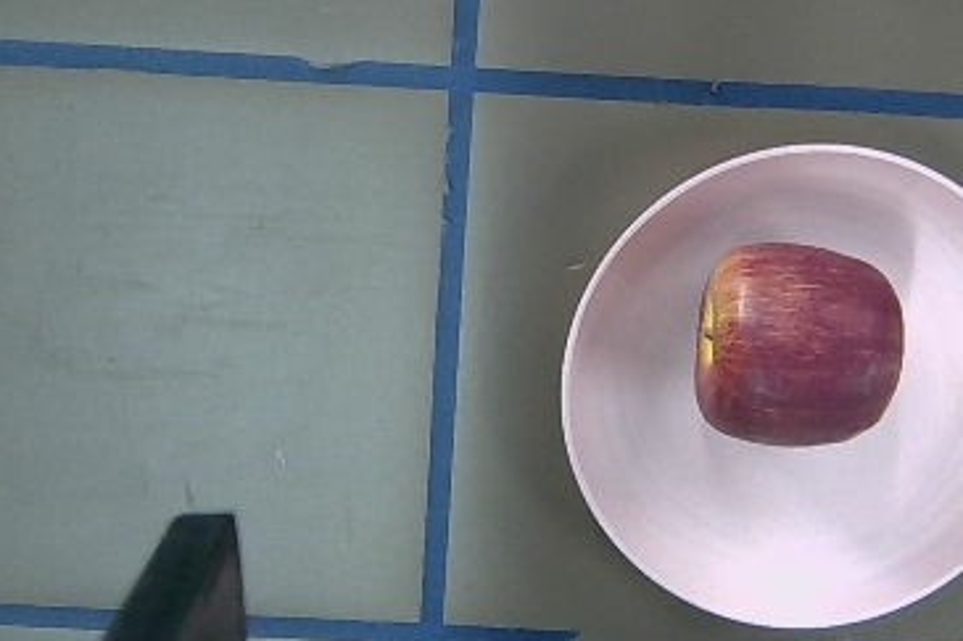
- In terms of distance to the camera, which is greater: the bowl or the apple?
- the bowl
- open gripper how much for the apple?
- about 2.7 in
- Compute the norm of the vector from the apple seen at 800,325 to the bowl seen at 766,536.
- about 5.0 in
